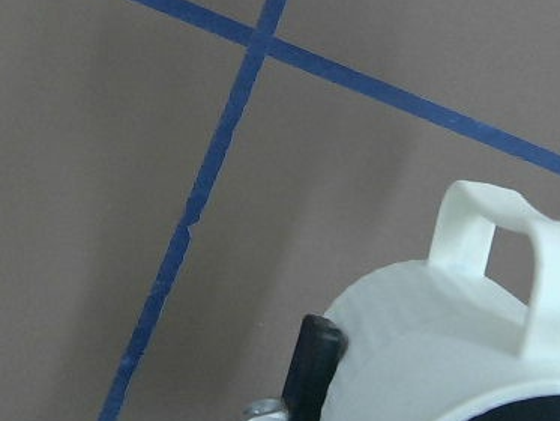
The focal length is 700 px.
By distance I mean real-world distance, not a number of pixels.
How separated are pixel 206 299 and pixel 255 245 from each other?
3.9cm

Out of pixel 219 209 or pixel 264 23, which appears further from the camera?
pixel 219 209

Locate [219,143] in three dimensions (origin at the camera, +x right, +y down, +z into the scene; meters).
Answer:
(-0.031, -0.034, 0.356)

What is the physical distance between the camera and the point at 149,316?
1.239 ft

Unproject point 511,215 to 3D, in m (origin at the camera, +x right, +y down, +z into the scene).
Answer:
(0.061, 0.001, 0.183)

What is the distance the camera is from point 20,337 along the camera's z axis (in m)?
0.376

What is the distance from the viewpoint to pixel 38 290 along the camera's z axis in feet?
1.213

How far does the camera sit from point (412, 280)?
0.212m

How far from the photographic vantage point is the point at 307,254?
375 millimetres

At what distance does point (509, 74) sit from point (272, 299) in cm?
17.3

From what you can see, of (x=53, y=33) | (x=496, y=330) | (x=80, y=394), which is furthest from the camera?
(x=80, y=394)

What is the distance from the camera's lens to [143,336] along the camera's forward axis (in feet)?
1.247

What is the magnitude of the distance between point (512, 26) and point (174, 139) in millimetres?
182

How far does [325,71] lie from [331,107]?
0.019 m

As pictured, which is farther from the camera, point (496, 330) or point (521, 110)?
point (521, 110)

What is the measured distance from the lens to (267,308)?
38.1 cm

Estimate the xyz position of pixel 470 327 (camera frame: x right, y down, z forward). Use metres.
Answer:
(0.049, 0.030, 0.180)

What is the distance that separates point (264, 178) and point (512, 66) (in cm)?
14.1

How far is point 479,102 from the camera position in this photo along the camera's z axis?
0.359m

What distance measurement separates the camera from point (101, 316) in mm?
376

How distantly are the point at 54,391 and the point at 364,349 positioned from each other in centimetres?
24.5

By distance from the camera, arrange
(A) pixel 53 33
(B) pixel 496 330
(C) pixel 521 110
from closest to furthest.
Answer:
(B) pixel 496 330
(A) pixel 53 33
(C) pixel 521 110

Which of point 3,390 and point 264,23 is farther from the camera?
point 3,390
